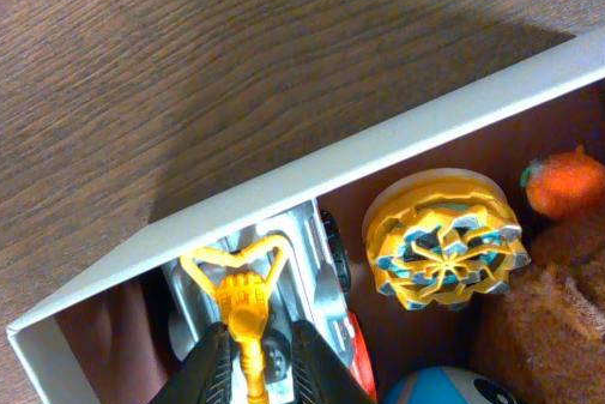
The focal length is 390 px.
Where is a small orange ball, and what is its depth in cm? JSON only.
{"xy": [568, 182], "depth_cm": 12.3}
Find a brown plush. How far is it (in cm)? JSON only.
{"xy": [560, 342], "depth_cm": 11.3}
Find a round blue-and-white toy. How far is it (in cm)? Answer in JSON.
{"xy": [443, 392], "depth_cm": 12.9}
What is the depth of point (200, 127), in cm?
16.2
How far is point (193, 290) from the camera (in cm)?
10.2
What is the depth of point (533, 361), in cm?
12.0
